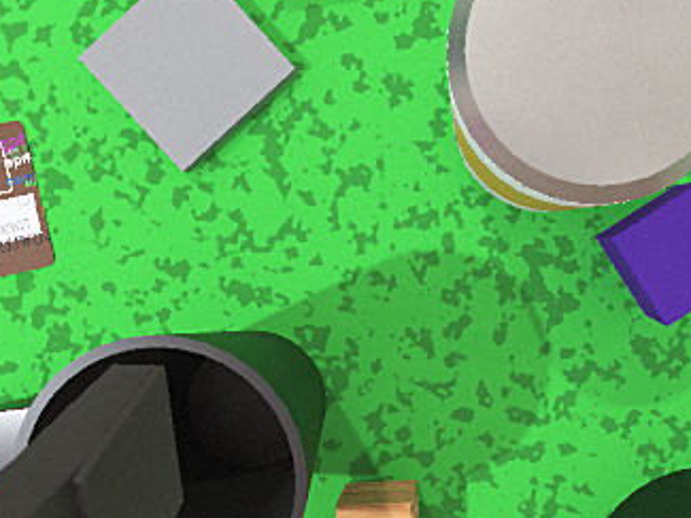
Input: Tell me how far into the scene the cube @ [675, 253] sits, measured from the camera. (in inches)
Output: 10.0 inches
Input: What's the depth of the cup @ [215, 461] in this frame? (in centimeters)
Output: 30.5 centimeters
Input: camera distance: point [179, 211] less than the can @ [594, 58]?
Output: no
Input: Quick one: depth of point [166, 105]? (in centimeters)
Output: 30.2 centimeters
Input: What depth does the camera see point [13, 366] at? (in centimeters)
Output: 32.3 centimeters
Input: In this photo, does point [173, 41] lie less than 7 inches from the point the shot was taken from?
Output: no
